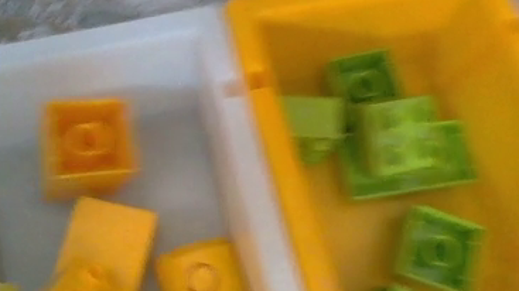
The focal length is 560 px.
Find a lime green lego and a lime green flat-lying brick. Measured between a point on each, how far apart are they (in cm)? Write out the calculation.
Lime green lego: at (440, 245), depth ≈ 24.7 cm
Lime green flat-lying brick: at (316, 120), depth ≈ 24.5 cm
Difference in the image plane ≈ 7.9 cm
Depth difference = 24.7 − 24.5 = 0.2 cm
Distance = √(difference in the image plane² + depth difference²) = √(7.9² + 0.2²) = 7.9 cm
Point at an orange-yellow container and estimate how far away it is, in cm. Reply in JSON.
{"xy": [450, 23], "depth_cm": 26.0}
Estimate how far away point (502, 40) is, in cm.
22.9
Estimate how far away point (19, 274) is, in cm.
23.6
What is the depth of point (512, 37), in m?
0.225
